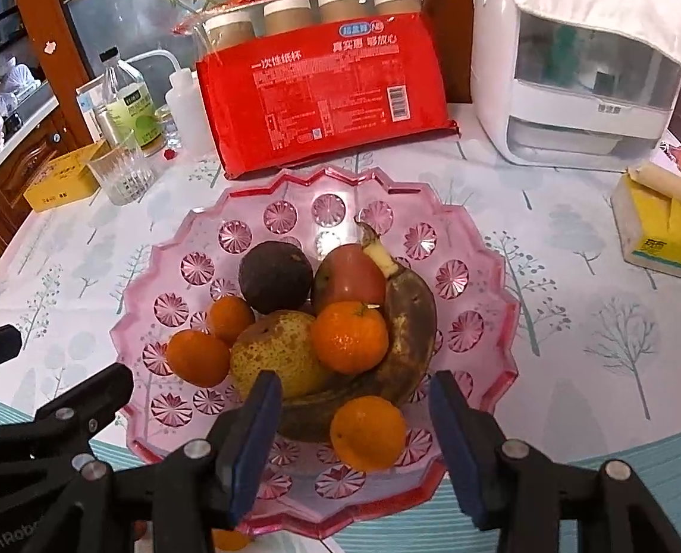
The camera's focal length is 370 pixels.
Between point (619, 423) and point (149, 173), the object deeper in the scene is point (149, 173).
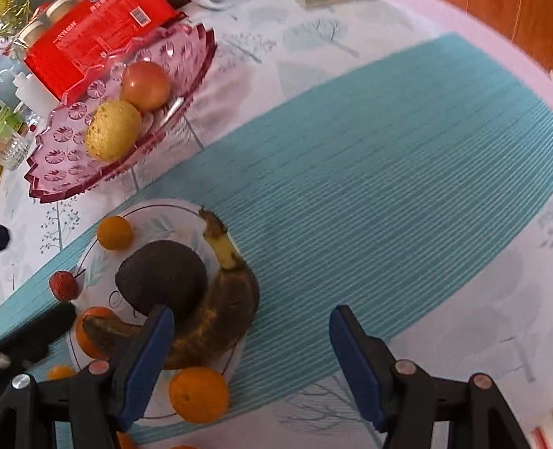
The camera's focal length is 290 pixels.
Between point (169, 9) and point (277, 74), the object deeper in the scene is point (169, 9).
